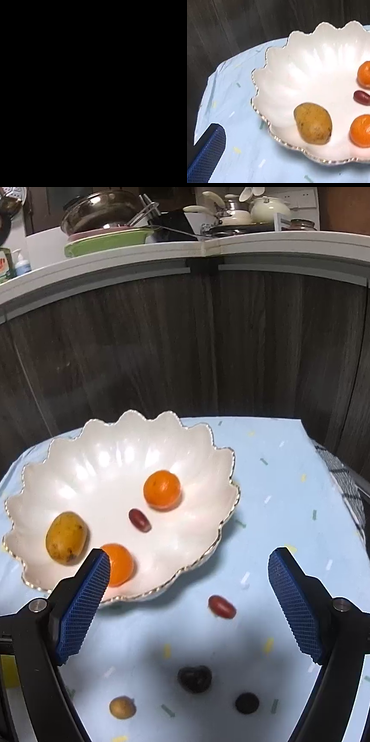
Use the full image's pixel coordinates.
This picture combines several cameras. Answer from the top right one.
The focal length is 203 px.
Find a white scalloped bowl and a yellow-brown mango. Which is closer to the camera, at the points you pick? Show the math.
White scalloped bowl: pixel (324, 56), depth ≈ 39.3 cm
Yellow-brown mango: pixel (313, 123), depth ≈ 25.9 cm
Depths: 25.9 < 39.3
Closer to the camera: yellow-brown mango
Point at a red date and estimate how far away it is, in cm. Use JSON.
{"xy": [362, 98], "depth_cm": 30.8}
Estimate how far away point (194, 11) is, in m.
0.40
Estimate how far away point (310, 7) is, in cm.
62.6
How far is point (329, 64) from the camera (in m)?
0.39
